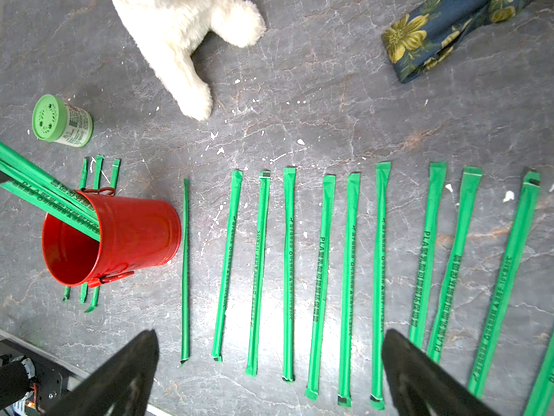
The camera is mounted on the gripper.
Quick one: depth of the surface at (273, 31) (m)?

That's 0.300 metres.

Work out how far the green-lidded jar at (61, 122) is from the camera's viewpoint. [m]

The camera is 0.353 metres from the green-lidded jar at (61, 122).

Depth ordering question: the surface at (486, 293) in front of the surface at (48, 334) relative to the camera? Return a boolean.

True

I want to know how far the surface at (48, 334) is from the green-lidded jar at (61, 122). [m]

Estimated: 0.350 metres.

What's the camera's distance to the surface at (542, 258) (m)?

Its depth is about 0.212 metres.

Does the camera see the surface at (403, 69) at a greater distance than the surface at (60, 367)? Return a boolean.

False

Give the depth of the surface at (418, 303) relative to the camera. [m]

Somewhere near 0.236 metres.

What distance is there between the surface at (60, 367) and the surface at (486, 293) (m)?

Close to 0.622 metres.

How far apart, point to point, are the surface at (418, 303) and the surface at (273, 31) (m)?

About 0.342 metres, straight-line.

